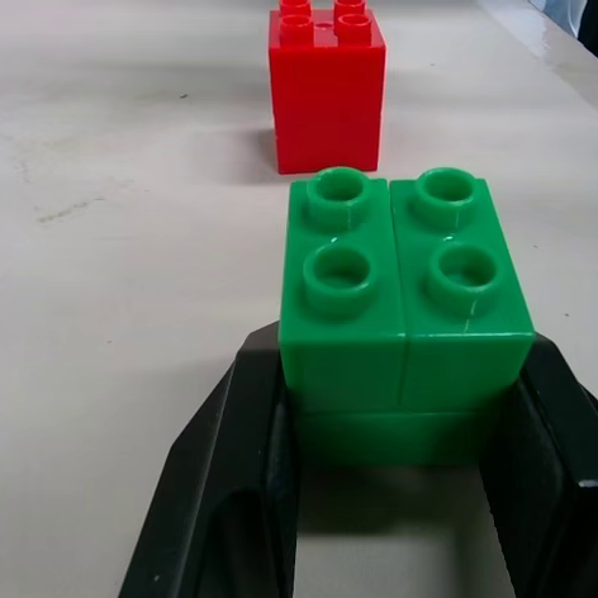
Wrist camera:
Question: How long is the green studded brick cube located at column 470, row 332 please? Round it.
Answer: About 4 cm

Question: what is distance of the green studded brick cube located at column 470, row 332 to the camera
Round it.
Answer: About 6 cm

